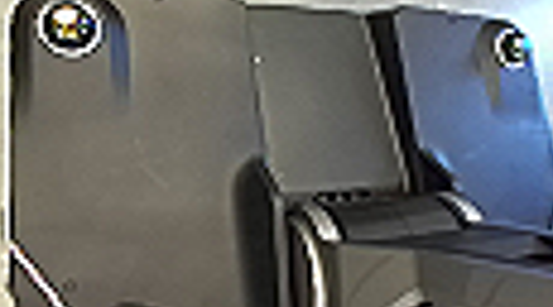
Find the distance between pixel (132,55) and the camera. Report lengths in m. 0.435 m.
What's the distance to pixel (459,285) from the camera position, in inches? 9.8 in.
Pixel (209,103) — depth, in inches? 17.6 in.
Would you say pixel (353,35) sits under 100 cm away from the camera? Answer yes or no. Yes.
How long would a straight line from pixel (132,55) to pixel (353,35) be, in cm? 28.5 cm.
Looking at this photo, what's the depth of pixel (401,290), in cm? 30.2 cm.
